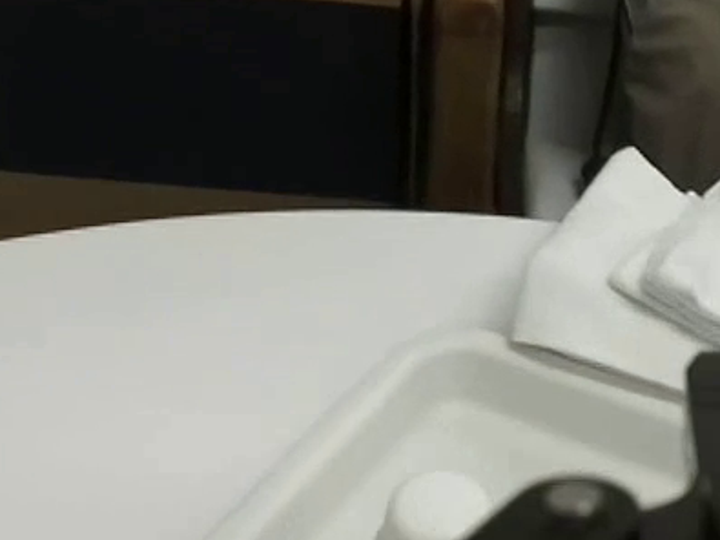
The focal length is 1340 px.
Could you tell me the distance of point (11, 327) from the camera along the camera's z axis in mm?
589

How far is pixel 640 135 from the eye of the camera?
3.360 ft

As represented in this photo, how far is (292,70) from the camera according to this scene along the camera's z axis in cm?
95.4

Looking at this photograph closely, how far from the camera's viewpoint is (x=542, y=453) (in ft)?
1.657

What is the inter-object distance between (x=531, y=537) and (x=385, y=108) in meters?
0.853

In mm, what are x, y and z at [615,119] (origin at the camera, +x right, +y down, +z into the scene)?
(219, -130, 1136)

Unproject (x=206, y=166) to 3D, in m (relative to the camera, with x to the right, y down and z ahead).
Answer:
(-0.106, -0.075, 1.010)

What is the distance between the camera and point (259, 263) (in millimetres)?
623

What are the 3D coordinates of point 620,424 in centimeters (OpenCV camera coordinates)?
(9.7, 5.8, 49.6)

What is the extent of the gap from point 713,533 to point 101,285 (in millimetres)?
513

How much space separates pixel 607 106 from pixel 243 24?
1.177 feet

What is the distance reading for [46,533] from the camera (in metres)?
0.487

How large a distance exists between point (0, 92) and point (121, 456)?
552 mm

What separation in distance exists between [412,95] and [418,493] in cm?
60.4

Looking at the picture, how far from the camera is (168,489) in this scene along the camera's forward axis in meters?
0.501

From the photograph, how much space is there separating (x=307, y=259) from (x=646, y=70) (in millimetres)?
474

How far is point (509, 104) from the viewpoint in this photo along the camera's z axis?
37.00 inches

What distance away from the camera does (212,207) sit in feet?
3.366
